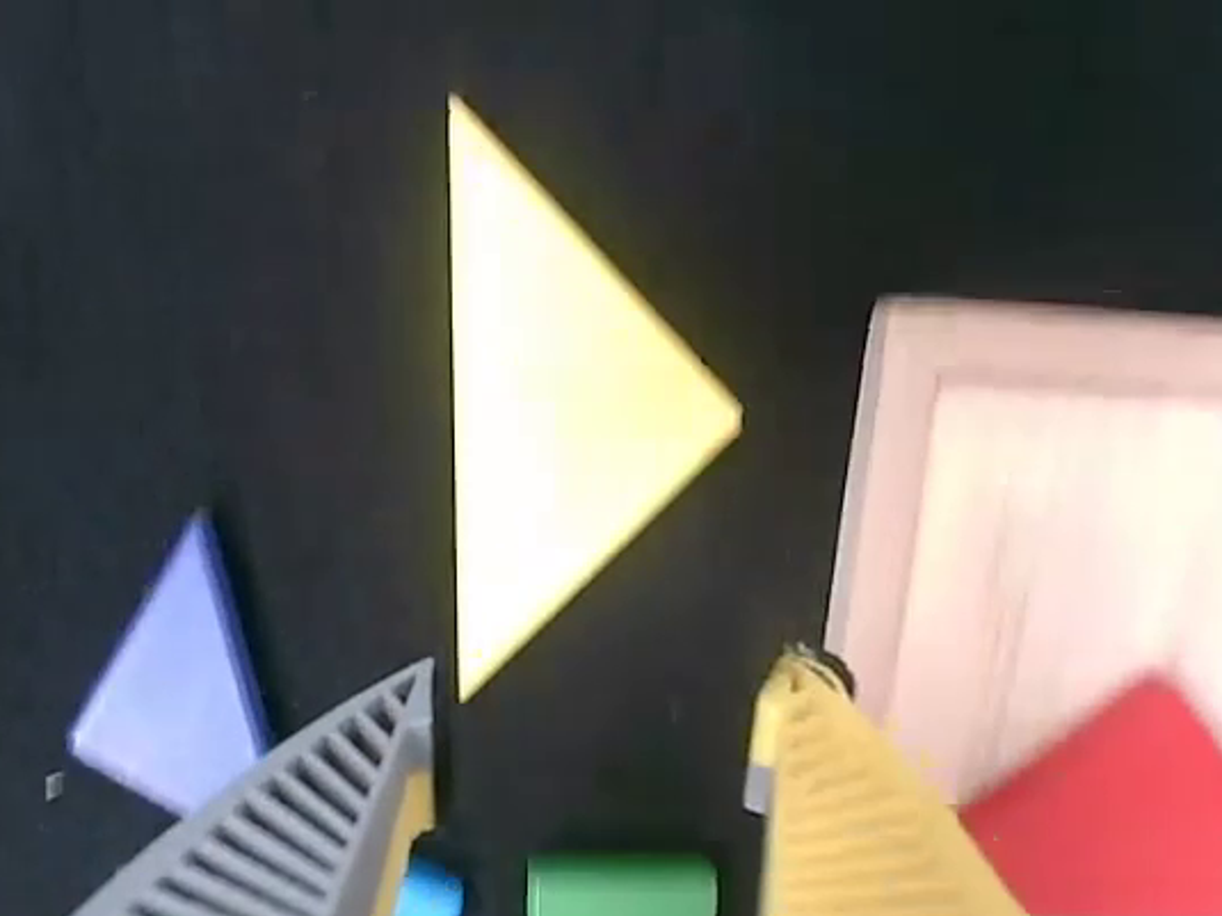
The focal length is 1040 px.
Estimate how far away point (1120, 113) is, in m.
0.168
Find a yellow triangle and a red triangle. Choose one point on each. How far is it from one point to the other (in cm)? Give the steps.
Yellow triangle: at (588, 412), depth ~ 17.9 cm
Red triangle: at (1120, 828), depth ~ 18.7 cm
Gap across the image ~ 12.1 cm
Depth gap = 18.7 - 17.9 = 0.8 cm
Straight-line distance = sqrt(gap across the image**2 + depth gap**2) = sqrt(12.1**2 + 0.8**2) = 12.1 cm
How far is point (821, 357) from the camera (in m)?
0.178
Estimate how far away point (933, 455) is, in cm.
17.2
